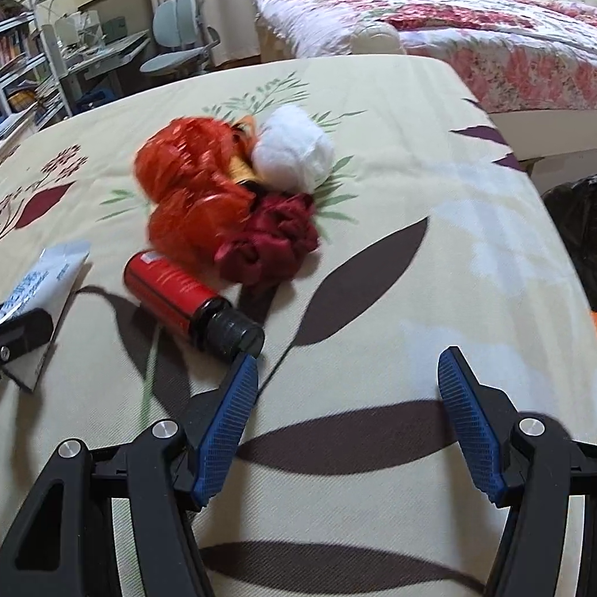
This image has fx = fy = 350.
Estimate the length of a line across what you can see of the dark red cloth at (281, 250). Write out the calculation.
Physical span: about 3.1 cm
Endpoints: (248, 220), (300, 267)
Span in the image = sqrt((300 - 248)^2 + (267 - 220)^2) = 70 px
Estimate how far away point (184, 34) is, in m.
1.825
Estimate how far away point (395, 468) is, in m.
0.101
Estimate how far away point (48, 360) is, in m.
0.124
